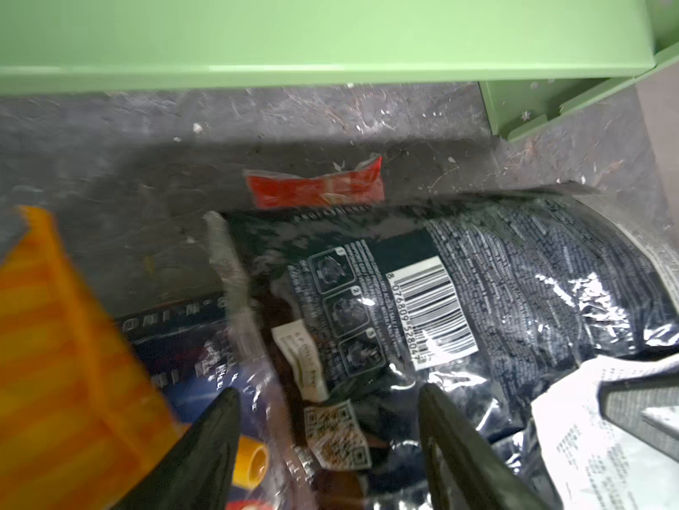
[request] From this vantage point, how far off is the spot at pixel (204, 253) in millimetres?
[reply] 199
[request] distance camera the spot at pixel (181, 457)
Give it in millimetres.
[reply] 65
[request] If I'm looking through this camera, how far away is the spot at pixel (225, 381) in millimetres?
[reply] 142
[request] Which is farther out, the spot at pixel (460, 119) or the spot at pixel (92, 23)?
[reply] spot at pixel (460, 119)
